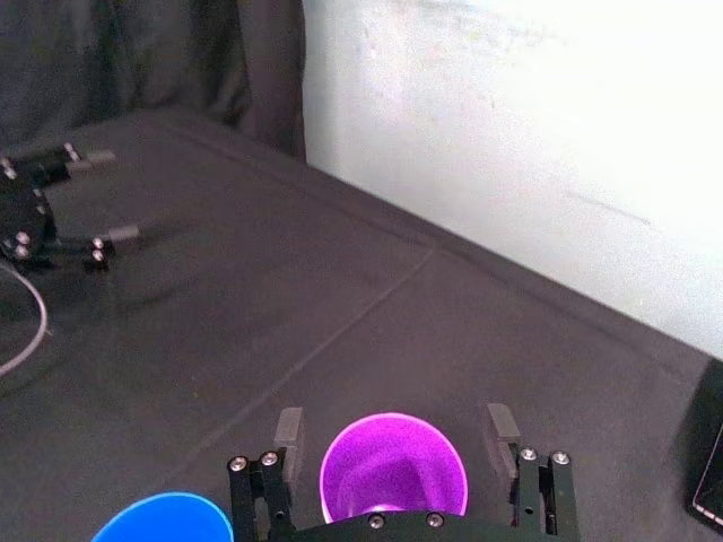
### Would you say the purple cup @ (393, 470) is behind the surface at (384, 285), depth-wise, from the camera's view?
no

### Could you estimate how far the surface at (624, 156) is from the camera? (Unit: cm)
57.6

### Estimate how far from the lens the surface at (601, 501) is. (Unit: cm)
27.6

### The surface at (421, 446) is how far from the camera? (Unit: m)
0.216

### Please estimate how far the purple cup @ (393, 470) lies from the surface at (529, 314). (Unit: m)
0.223

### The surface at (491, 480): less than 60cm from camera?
yes

